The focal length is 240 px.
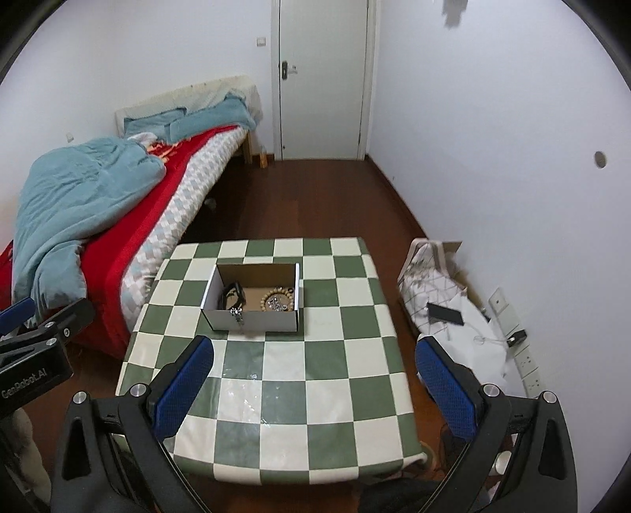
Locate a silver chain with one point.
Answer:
[238, 315]

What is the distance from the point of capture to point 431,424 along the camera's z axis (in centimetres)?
66.6

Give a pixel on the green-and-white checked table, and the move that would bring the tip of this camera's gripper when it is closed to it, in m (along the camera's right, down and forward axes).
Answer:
(335, 367), offset (0.039, 0.143, 0.285)

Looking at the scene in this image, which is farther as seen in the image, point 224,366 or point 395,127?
point 395,127

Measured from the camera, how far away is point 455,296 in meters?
0.84

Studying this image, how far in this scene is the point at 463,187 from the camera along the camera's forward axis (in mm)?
912

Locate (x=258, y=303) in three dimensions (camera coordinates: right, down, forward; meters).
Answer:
(-0.120, 0.076, 0.513)

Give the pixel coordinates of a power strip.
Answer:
(527, 363)

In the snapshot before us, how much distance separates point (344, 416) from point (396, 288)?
883 mm

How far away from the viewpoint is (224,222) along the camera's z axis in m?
1.51

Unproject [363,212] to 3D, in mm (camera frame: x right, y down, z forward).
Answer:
(345, -385, 1627)

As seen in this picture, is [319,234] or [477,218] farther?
[319,234]

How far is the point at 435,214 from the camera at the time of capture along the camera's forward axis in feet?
3.93

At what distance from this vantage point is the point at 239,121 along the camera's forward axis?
168.1cm

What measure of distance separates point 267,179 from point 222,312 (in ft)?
5.88

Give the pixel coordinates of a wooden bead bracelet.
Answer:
[278, 302]

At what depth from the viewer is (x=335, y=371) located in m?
0.41

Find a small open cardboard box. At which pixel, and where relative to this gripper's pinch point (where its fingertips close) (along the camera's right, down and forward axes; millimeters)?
[268, 319], offset (-83, 56, 304)

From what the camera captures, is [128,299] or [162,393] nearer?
[162,393]

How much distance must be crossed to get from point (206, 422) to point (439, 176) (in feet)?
4.51

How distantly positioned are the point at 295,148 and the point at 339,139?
466 mm

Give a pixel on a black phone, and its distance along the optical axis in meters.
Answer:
(446, 314), 0.778 meters

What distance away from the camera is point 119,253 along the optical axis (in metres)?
0.54
